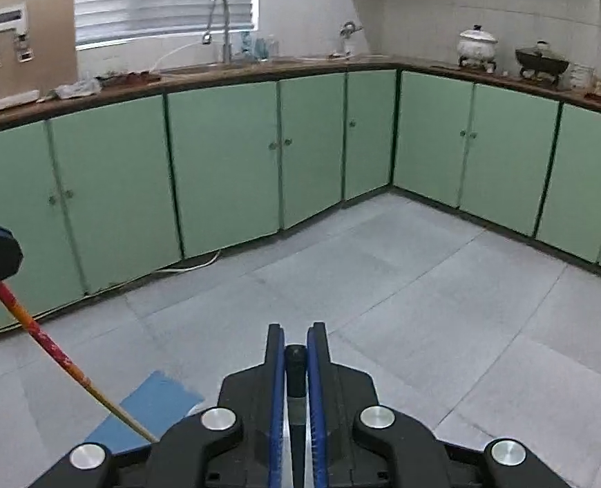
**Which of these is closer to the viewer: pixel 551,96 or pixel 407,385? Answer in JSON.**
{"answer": "pixel 407,385"}

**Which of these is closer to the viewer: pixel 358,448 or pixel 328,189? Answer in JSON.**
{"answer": "pixel 358,448"}

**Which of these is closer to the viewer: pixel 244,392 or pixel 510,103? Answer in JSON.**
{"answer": "pixel 244,392"}

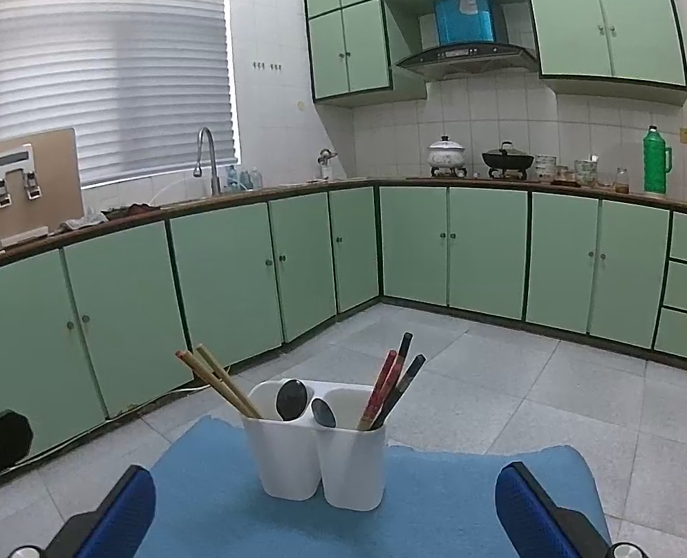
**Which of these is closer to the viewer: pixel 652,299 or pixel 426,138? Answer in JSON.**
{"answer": "pixel 652,299"}

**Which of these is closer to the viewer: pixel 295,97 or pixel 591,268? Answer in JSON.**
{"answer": "pixel 591,268"}

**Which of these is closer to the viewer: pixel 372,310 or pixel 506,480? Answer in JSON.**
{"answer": "pixel 506,480"}

